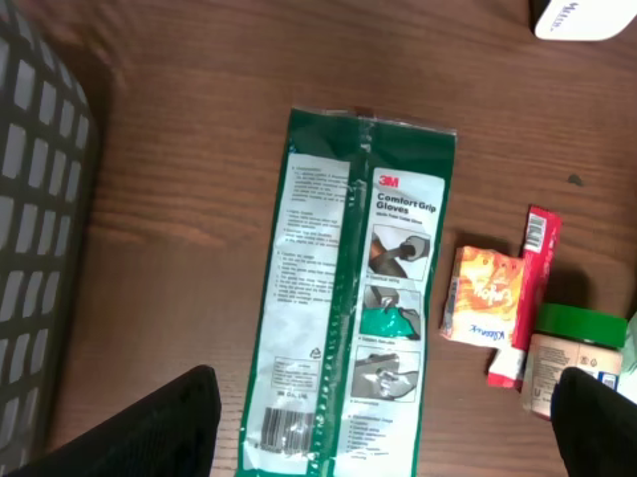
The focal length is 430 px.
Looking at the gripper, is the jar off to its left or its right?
Hmm, right.
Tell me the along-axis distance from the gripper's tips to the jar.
177 millimeters ahead.
